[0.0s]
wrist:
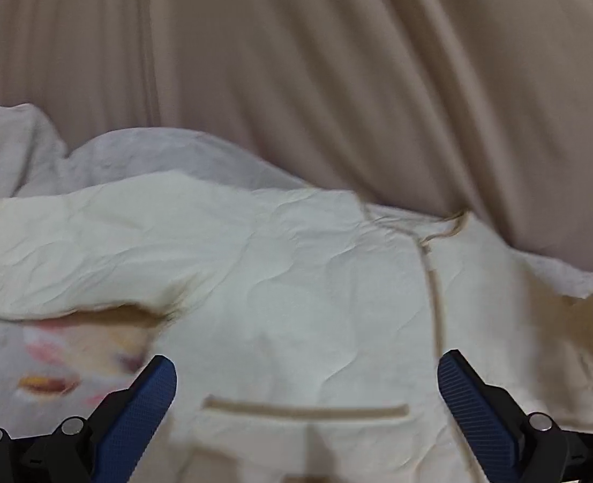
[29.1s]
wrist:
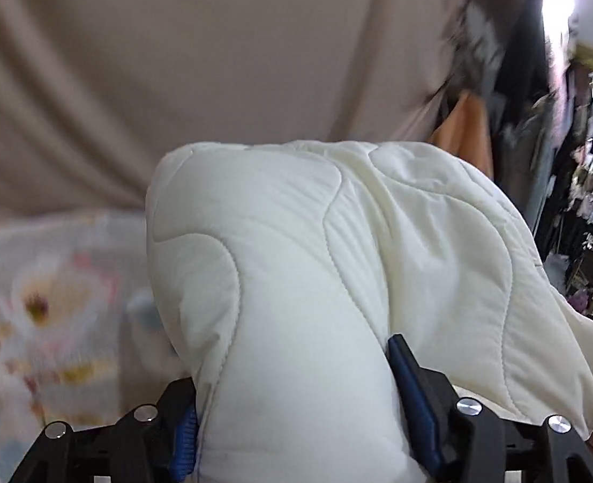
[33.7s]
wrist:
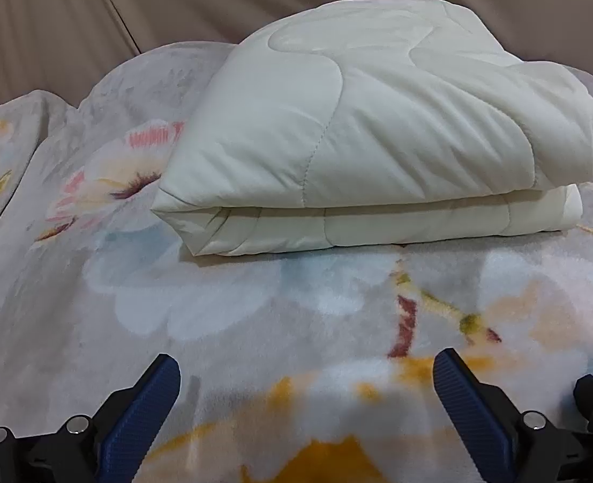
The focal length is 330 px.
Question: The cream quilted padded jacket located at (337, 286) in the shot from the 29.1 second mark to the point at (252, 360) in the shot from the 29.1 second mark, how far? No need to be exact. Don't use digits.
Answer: Four centimetres

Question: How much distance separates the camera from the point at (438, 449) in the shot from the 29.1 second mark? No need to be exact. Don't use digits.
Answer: Seven centimetres

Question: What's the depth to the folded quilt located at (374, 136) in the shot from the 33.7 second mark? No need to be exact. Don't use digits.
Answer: Thirteen centimetres

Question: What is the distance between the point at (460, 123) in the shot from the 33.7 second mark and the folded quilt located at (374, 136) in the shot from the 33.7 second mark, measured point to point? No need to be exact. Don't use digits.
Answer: Four centimetres

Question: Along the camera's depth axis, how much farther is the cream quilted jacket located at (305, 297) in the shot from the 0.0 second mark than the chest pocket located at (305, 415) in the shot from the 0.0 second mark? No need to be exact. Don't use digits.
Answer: Twelve centimetres

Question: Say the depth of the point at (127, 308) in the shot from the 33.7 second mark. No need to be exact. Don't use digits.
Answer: Seventeen centimetres

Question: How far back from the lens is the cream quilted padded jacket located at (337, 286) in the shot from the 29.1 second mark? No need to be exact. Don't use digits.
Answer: Twelve centimetres

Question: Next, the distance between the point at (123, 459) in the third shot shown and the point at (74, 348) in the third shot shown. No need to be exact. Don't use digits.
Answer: Twelve centimetres

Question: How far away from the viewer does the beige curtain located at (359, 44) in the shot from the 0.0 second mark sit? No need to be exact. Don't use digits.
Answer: Forty centimetres

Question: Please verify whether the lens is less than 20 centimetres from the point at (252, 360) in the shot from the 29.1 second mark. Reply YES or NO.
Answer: YES

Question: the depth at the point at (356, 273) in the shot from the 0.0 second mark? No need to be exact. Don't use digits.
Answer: Forty-one centimetres

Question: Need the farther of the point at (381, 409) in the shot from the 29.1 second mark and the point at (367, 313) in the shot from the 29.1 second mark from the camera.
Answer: The point at (367, 313) in the shot from the 29.1 second mark

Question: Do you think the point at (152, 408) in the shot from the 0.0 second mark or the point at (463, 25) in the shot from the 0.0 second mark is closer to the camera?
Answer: The point at (152, 408) in the shot from the 0.0 second mark

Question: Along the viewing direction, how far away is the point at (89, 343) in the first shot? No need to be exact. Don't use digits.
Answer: Twenty-five centimetres

